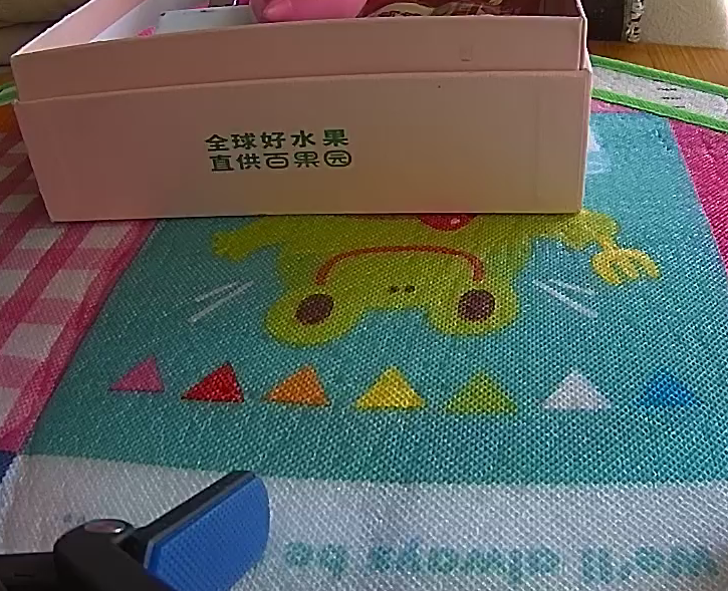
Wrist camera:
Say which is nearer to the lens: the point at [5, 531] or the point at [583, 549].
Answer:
It's the point at [583, 549].
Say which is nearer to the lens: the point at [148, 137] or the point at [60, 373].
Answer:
It's the point at [60, 373].
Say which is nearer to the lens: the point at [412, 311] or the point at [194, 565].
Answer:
It's the point at [194, 565].
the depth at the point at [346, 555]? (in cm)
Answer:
14.9 cm or so.
